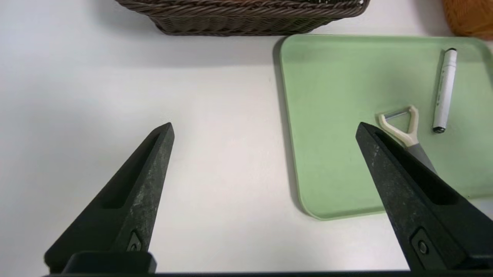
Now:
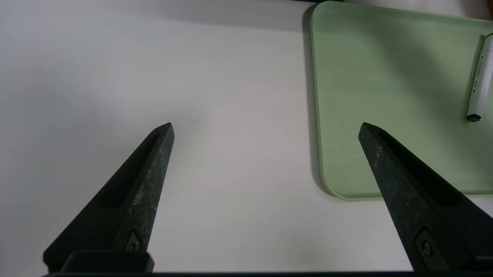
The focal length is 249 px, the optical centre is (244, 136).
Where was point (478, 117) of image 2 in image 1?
[443, 129]
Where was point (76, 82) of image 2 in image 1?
[71, 130]
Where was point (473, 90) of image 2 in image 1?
[437, 104]
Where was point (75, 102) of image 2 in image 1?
[70, 148]
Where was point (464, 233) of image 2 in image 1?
on the gripper
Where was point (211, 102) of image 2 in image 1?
[192, 137]
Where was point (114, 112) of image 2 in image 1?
[106, 155]
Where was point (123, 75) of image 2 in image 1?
[111, 121]
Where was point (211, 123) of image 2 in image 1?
[193, 157]
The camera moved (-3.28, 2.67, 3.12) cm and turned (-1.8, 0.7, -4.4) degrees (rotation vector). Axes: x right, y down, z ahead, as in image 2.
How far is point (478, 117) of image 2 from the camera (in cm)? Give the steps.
Match in image 1: (443, 129)
Lens distortion: small
With the camera's turn undone = (443, 129) rotated by (1.8, -0.7, 4.4) degrees = (438, 136)
Parallax in x = 438 - 478 = -40 px
Pixels from centre = 438 - 244 = 194 px
Depth = (focal length * move right - pixels from centre * move ahead) / parallax = (249 * (-3.28) - 194 * 3.12) / (-40) = (-816.72 - 605.28) / (-40) = -1422 / (-40) = 35.5 cm
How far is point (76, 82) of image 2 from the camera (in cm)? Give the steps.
Match in image 1: (71, 130)
Lens distortion: small
With the camera's turn undone = (71, 130) rotated by (1.8, -0.7, 4.4) degrees = (67, 109)
Parallax in y = 109 - 82 = 27 px
Pixels from centre = 109 - 136 = -27 px
Depth = (focal length * move down - pixels from centre * move ahead) / parallax = (249 * 2.67 - (-27) * 3.12) / 27 = (664.83 - (-84.24)) / 27 = 749.07 / 27 = 27.7 cm
